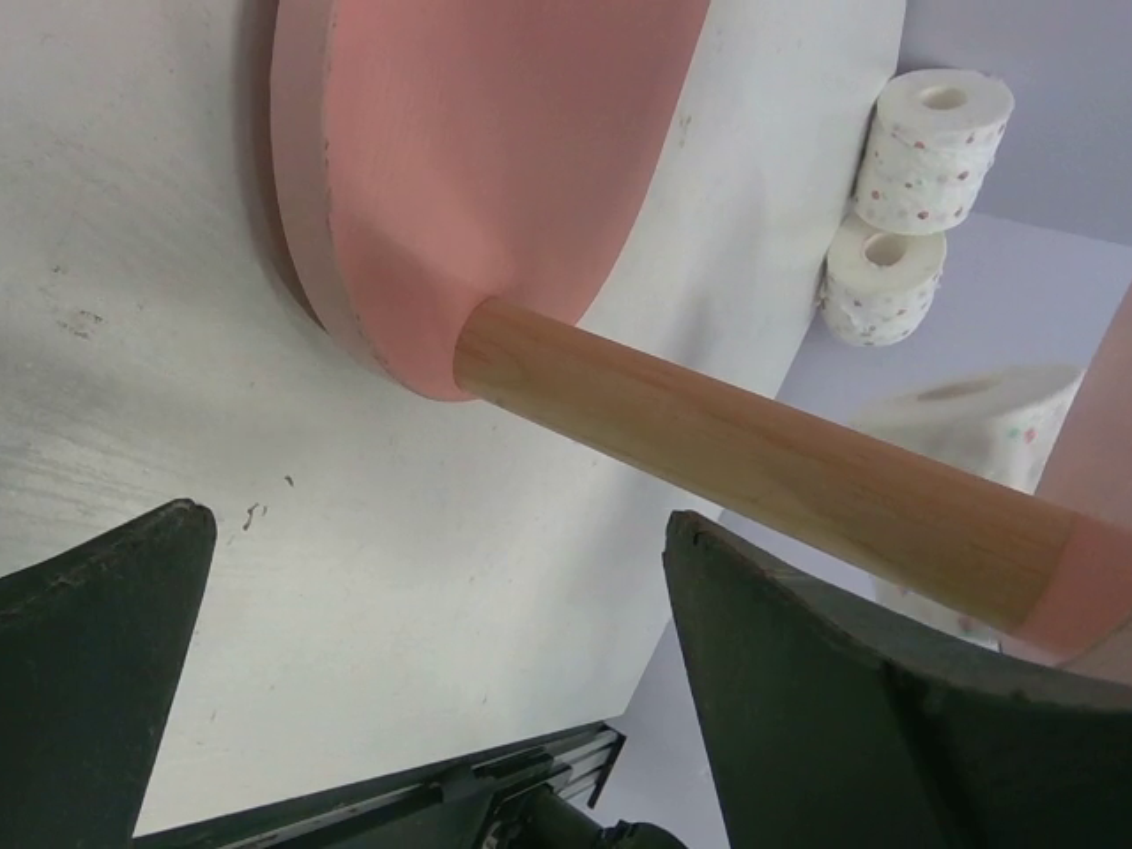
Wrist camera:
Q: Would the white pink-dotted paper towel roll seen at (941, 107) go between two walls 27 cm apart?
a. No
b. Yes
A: b. Yes
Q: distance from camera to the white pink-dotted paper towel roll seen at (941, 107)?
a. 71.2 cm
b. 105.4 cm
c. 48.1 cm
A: a. 71.2 cm
